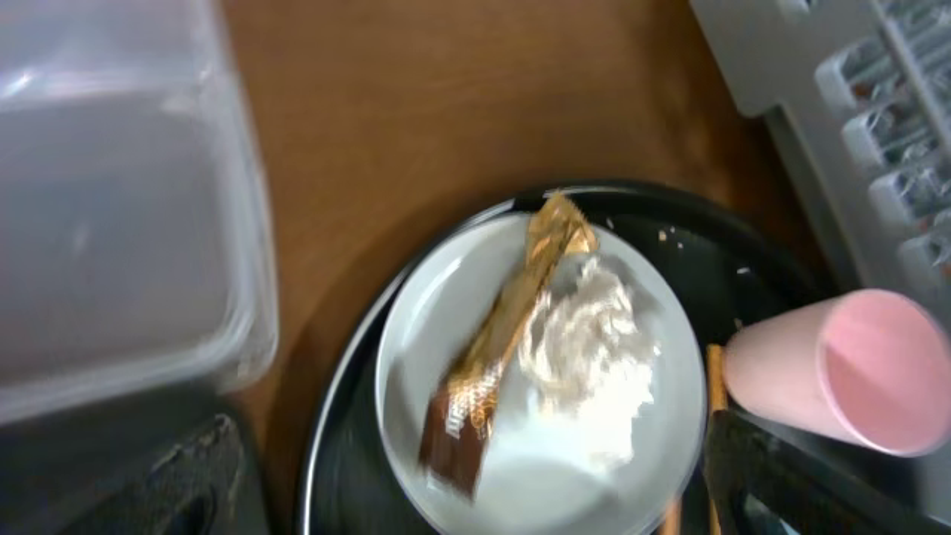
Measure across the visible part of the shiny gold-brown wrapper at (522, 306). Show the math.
True size ≈ 15.9 cm
Opposite edges: (437, 475), (573, 206)
Size in the image = √((573 − 437)² + (475 − 206)²) = 301 px
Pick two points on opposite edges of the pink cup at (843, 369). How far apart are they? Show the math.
True size ≈ 7.4 cm
Opposite edges: (826, 434), (866, 289)
Size in the image = √((866 − 826)² + (434 − 289)²) = 150 px
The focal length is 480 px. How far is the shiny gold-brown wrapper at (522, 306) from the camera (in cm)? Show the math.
Distance = focal length × true size ÷ size in the image = 480 × 15.9 ÷ 301 = 25.4 cm
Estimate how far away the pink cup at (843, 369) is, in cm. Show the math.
Distance = focal length × true size ÷ size in the image = 480 × 7.4 ÷ 150 = 23.7 cm
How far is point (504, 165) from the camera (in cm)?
31.4
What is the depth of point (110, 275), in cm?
25.0
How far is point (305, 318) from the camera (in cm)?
26.7
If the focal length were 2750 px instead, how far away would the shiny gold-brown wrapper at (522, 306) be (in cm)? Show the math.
Distance = focal length × true size ÷ size in the image = 2750 × 15.9 ÷ 301 = 145.3 cm
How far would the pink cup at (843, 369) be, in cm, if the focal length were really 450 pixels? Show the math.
Distance = focal length × true size ÷ size in the image = 450 × 7.4 ÷ 150 = 22.2 cm
